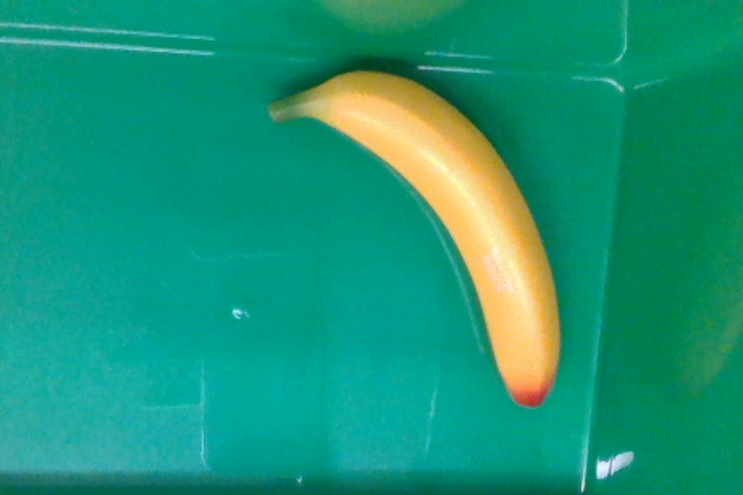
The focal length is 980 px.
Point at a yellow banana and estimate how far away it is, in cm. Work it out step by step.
Pixel: (462, 214)
Edges: (334, 76), (560, 339)
Size in the image = sqrt((560 - 334)**2 + (339 - 76)**2) = 347 px
Physical size ~ 15.3 cm
Distance = focal length * physical size / size in the image = 980 * 15.3 / 347 = 43.2 cm
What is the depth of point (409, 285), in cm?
46.5
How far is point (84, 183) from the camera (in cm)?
44.4
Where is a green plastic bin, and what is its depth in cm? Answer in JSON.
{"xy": [39, 287], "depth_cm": 45.0}
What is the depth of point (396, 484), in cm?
48.0
